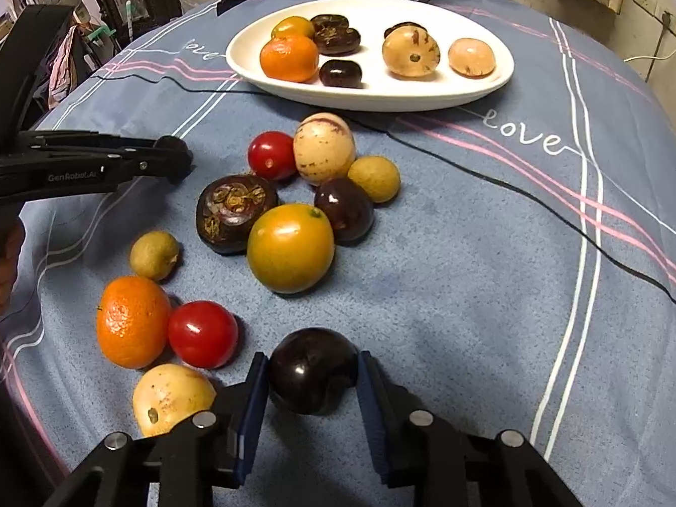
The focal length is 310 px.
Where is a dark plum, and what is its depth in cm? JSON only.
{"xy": [312, 378], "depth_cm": 10.7}
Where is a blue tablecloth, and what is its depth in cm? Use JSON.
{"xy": [469, 281], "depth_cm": 13.5}
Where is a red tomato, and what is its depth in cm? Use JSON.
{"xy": [203, 334], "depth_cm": 12.0}
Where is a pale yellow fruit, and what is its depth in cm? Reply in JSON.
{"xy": [170, 399], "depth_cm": 10.0}
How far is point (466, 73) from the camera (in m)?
0.192
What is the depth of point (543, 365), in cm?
11.3
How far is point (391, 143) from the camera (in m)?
0.178
